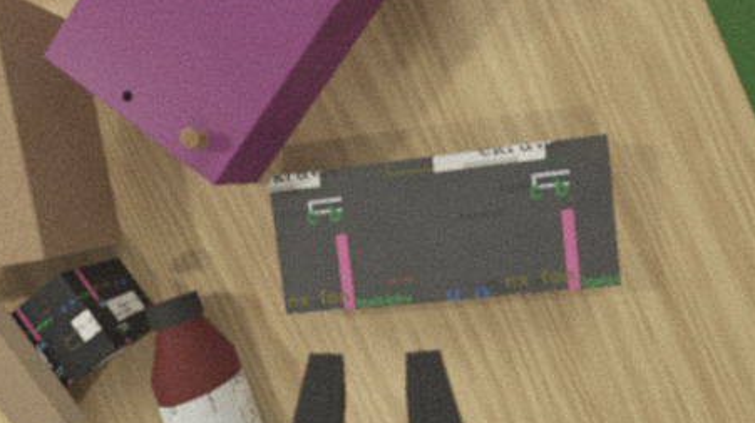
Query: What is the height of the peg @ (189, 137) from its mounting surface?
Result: Approx. 0.011 m.
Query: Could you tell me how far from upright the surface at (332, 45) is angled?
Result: Approx. 0°.
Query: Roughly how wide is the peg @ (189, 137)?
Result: Approx. 0.009 m.
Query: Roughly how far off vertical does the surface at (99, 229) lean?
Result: Approx. 0°.
